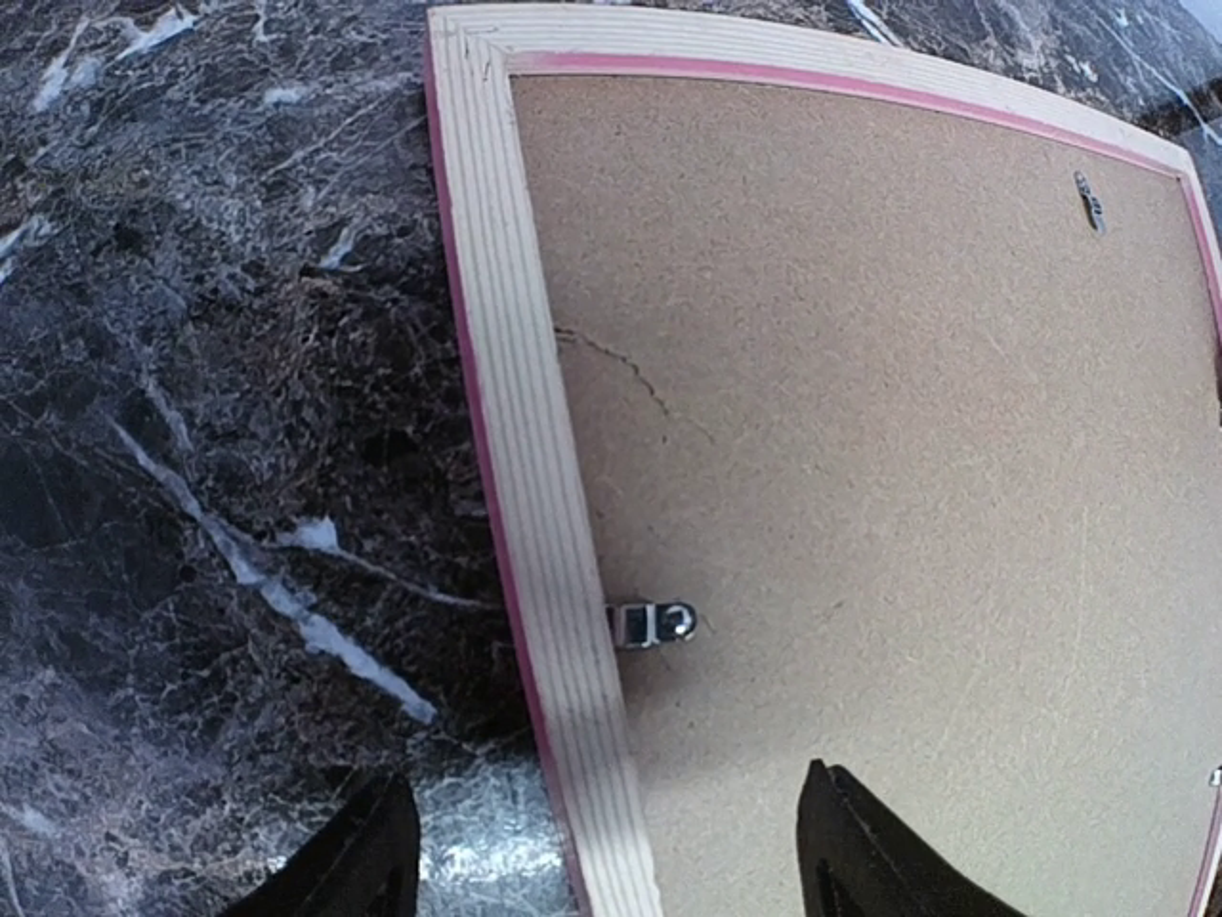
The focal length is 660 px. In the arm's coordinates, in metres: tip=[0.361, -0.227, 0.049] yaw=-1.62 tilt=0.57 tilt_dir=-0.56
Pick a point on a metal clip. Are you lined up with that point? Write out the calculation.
Metal clip: at (642, 625)
Spot straight below the gripper: (577, 764)
Gap right in the image ≈ 0.013 m
Gap up in the image ≈ 0.026 m
Image right, in the arm's axes = (cos(yaw), sin(yaw)) = (cos(-1.62), sin(-1.62)) = (-0.049, -0.999)
Image up, in the arm's axes = (-sin(yaw), cos(yaw)) = (0.999, -0.049)
Move = gap right × image right + gap up × image up = 0.013 × (-0.049, -0.999) + 0.026 × (0.999, -0.049) = (0.025, -0.014) m
Goal = tip + move = (0.361, -0.227) + (0.025, -0.014) = (0.386, -0.241) m
Length of the move = √(0.025² + (-0.014)²) = 0.029 m
Lined up (within 0.02 m)? 0.029 ≥ 0.02, so no
